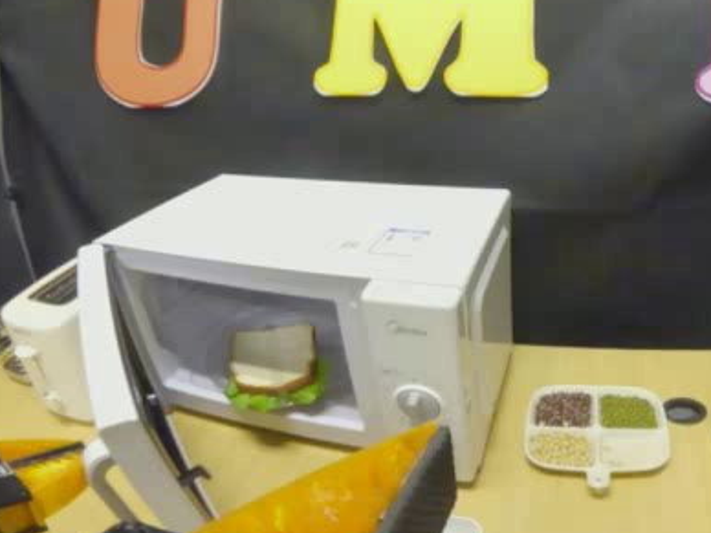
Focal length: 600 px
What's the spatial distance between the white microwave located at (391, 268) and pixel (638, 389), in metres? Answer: Roughly 0.396 meters
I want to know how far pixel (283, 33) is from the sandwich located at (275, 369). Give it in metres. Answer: Roughly 0.586 meters
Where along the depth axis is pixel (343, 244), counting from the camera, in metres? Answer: Roughly 0.587 meters
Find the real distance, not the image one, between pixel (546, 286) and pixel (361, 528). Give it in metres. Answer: Roughly 0.845 meters
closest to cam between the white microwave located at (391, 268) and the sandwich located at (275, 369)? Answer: The white microwave
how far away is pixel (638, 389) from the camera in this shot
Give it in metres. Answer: Roughly 0.674 meters
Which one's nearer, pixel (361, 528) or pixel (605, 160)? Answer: Pixel (361, 528)
